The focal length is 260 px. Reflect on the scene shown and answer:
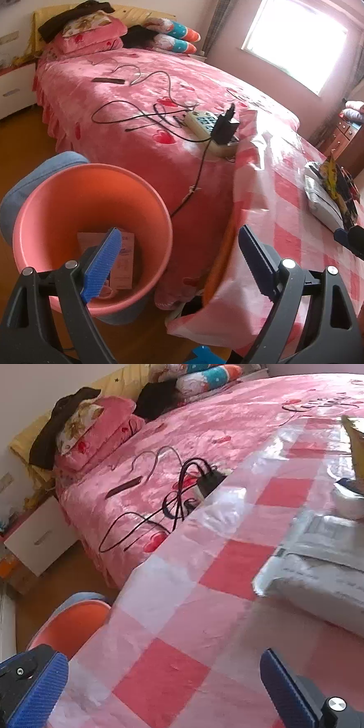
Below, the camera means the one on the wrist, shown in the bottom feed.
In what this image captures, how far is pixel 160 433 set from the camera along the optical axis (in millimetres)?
1292

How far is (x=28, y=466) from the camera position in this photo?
1684 millimetres

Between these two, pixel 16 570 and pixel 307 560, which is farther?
pixel 16 570

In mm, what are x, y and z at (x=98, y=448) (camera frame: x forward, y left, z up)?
(1480, 513, 634)

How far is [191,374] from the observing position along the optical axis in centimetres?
168.5

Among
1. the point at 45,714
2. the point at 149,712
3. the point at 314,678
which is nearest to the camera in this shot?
the point at 45,714

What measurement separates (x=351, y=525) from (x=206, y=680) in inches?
5.85

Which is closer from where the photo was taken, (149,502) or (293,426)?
(293,426)

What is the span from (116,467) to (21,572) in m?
1.166

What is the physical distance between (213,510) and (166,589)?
9.9 centimetres

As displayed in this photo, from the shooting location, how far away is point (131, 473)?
3.124 ft

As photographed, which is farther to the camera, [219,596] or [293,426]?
[293,426]

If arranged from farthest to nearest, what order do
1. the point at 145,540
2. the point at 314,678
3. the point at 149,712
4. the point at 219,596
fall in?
the point at 145,540, the point at 219,596, the point at 149,712, the point at 314,678

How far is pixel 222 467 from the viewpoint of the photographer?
0.618 m

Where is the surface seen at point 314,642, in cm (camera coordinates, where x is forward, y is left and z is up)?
(13.3, -8.2, -5.6)

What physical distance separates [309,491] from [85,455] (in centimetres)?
148.3

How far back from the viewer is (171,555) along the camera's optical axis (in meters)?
0.229

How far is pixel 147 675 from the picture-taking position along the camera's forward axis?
16.4cm

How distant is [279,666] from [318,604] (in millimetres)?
64

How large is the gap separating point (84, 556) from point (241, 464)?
1540mm

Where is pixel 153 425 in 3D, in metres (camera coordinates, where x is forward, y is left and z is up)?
(1.561, 0.172, 0.807)

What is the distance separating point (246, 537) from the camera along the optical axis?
231mm

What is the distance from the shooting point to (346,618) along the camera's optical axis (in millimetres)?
119
